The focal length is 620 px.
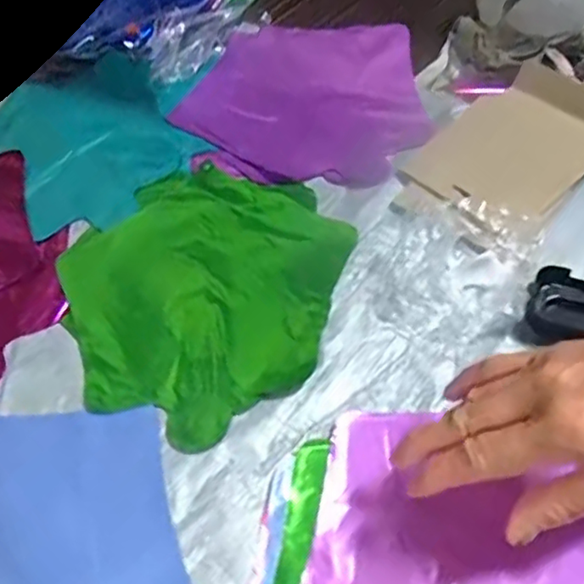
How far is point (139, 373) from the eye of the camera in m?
0.447

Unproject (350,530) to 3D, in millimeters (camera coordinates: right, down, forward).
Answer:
(35, 142, 368)

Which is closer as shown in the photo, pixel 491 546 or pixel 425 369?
pixel 491 546

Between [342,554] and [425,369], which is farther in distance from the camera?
[425,369]

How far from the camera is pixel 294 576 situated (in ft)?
1.158

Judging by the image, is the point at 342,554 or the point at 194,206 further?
the point at 194,206

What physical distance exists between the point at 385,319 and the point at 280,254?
0.106 metres

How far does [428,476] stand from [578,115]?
1.320 ft

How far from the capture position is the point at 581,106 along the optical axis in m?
0.558

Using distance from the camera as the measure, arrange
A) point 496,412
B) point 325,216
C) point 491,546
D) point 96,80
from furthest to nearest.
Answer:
point 96,80 → point 325,216 → point 491,546 → point 496,412

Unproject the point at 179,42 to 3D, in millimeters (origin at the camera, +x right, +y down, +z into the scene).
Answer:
(-119, -264, 652)

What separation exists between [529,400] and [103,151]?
18.53 inches

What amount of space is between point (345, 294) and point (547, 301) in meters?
0.147

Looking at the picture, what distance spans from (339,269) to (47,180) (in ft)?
0.967

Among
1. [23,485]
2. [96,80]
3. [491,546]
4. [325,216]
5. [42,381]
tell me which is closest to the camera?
[491,546]

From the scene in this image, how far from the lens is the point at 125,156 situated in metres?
0.605

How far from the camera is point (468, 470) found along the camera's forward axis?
29.2 cm

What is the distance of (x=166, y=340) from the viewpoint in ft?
1.527

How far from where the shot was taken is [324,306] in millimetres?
463

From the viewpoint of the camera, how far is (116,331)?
0.473m

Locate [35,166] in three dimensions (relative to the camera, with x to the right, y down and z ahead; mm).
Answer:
(-247, -121, 594)

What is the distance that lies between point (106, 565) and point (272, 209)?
303 mm

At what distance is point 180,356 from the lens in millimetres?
454
